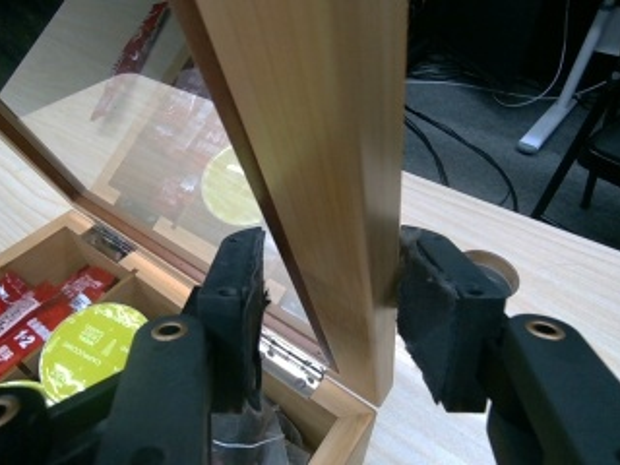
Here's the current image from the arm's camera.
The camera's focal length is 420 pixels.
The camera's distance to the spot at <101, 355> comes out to 198 mm.
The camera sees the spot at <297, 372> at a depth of 193 mm.
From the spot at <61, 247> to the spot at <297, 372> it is 178 mm.
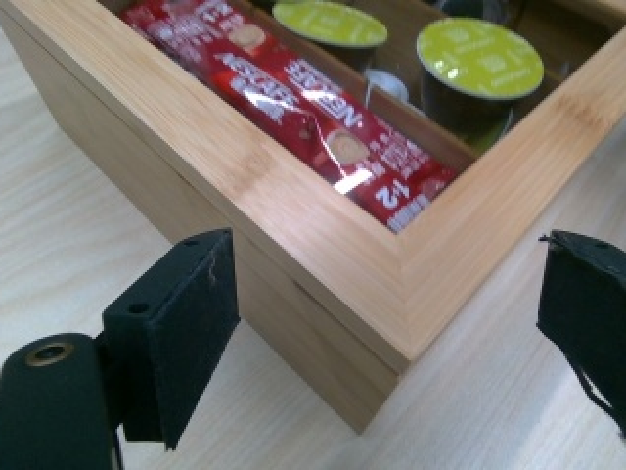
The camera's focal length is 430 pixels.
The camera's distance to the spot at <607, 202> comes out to 233 mm.
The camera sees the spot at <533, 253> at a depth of 211 mm.
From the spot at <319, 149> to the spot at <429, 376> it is 105 mm.
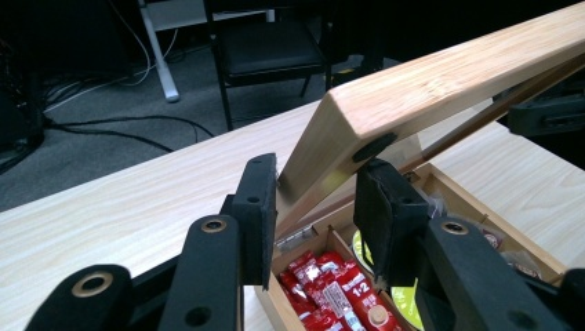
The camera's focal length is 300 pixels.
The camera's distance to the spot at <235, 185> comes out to 416 mm.
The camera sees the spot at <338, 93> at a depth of 69 mm.
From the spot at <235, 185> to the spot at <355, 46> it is 1586 mm.
